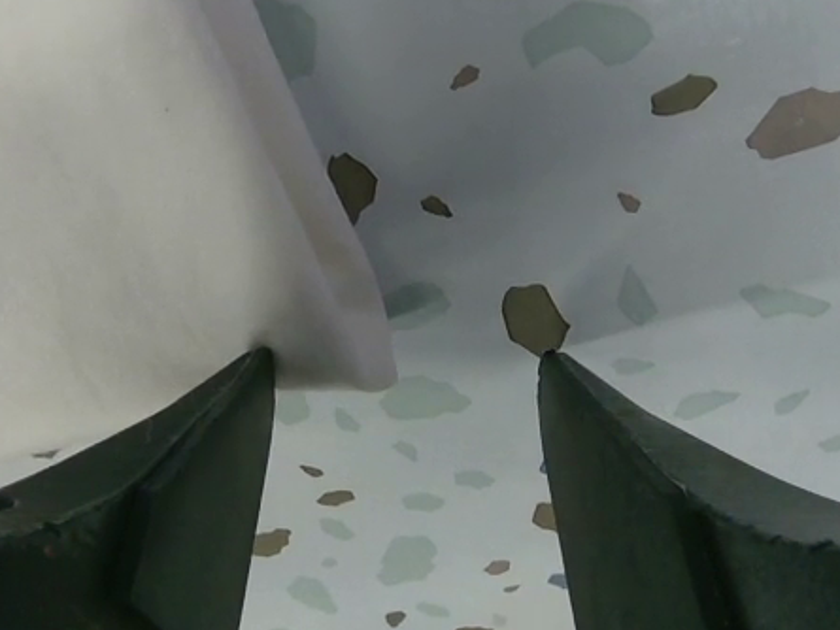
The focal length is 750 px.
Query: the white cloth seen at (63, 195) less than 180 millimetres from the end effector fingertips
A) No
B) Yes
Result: B) Yes
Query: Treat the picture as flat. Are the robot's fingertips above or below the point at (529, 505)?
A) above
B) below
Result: A) above
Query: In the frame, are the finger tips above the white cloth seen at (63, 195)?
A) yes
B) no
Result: B) no
